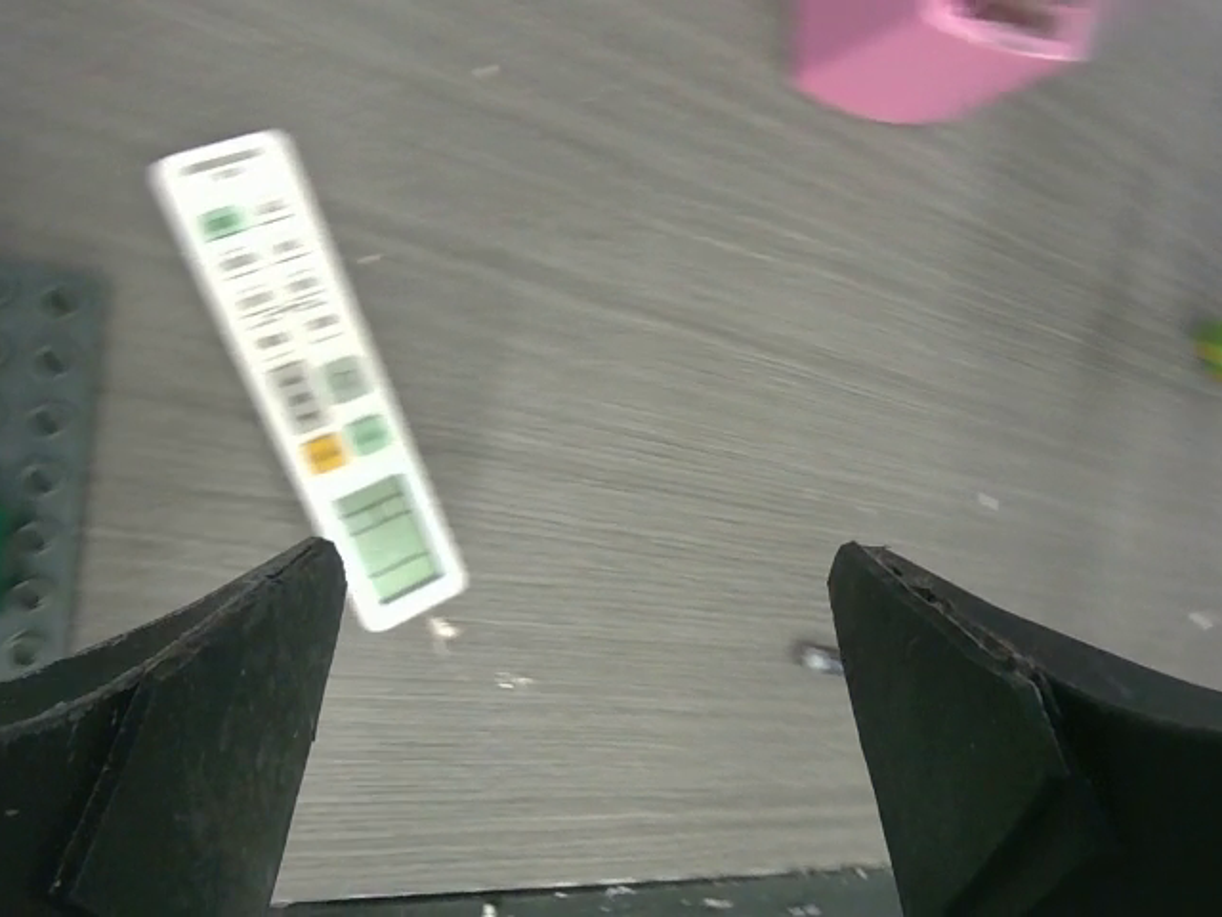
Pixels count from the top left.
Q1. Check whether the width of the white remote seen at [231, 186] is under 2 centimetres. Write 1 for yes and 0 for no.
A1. 0

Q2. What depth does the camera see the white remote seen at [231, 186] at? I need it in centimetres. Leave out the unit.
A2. 22.2

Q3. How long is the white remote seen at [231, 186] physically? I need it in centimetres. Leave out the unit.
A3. 14.7

